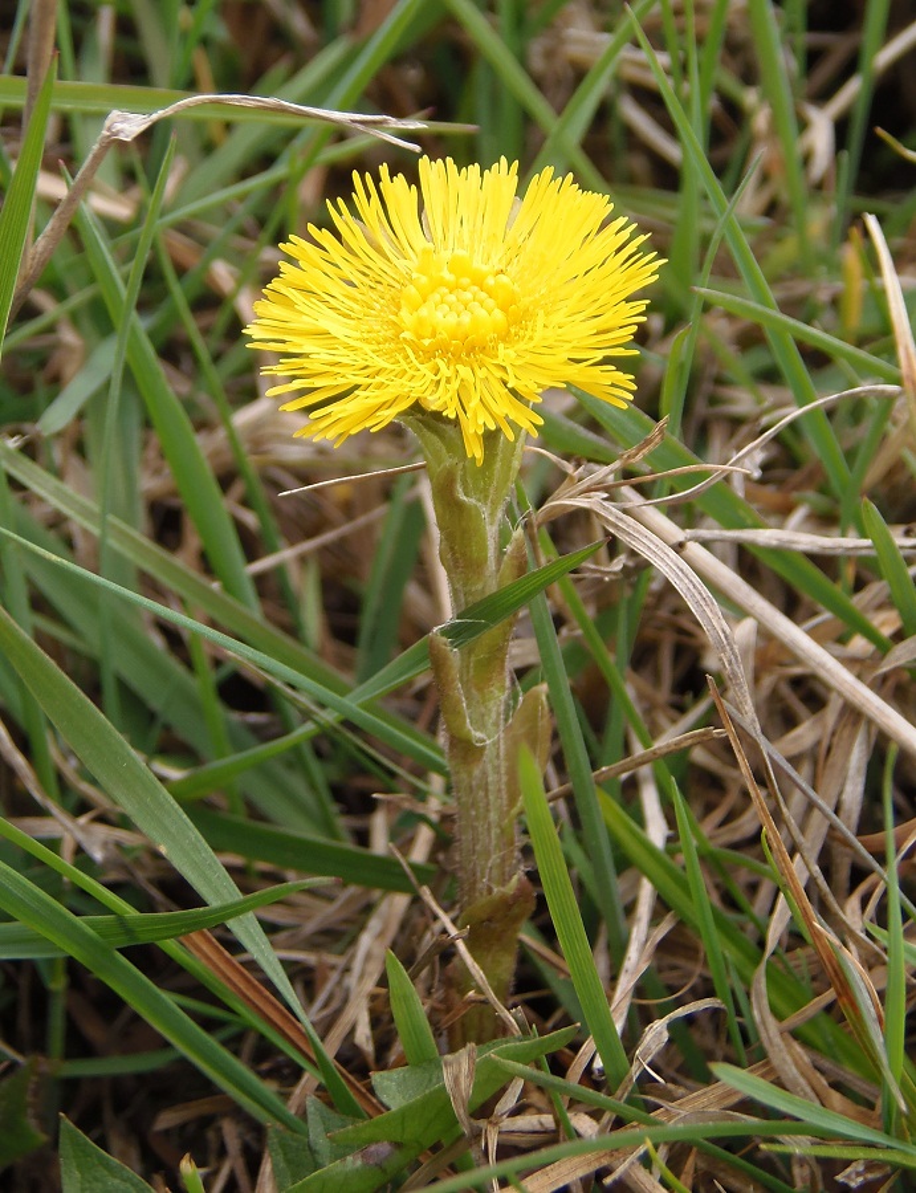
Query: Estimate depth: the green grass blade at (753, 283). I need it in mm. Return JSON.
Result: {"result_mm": 137}
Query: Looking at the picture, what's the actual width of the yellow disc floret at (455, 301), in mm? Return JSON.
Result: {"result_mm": 29}
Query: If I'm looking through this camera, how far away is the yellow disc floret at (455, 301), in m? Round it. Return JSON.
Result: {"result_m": 0.12}
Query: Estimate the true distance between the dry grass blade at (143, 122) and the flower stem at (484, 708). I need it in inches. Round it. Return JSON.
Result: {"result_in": 2}
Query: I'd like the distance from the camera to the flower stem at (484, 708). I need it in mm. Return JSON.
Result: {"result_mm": 118}
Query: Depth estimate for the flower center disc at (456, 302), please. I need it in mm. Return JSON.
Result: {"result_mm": 117}
